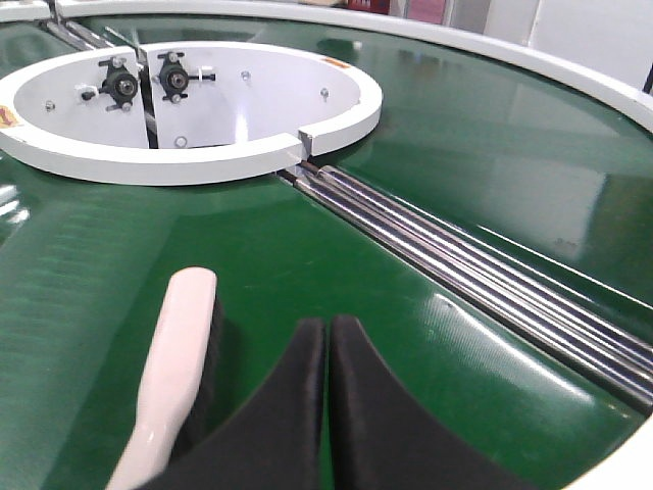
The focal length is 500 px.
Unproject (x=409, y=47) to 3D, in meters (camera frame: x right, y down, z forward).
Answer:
(0.231, -0.497, 1.396)

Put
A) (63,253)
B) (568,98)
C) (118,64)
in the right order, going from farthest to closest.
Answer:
1. (568,98)
2. (118,64)
3. (63,253)

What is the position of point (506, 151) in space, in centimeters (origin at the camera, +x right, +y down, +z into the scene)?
(29.0, -12.3, 81.5)

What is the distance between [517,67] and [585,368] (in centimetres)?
101.7

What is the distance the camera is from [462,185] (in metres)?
0.70

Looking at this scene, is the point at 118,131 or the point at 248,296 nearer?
the point at 248,296

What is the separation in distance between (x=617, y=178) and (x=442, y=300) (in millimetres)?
440

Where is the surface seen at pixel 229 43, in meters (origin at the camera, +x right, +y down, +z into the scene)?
(-0.214, -0.410, 1.126)

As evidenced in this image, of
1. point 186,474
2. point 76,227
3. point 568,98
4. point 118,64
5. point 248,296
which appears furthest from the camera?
point 568,98

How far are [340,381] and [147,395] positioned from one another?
241 mm

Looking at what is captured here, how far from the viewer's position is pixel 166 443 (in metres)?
0.27

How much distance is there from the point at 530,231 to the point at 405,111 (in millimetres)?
417

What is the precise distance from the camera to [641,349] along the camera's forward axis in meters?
0.45

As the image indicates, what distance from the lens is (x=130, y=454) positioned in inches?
10.31

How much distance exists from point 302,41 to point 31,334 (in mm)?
1156

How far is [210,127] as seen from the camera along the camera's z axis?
1.18 m

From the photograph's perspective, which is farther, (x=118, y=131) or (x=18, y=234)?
(x=118, y=131)

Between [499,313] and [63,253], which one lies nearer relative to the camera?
[499,313]

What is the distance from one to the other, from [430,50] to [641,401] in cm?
115.2

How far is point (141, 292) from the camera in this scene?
471 millimetres

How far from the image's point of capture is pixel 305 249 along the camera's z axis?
544 mm

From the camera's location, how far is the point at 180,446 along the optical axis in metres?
0.30

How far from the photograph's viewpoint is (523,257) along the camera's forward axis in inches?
22.12
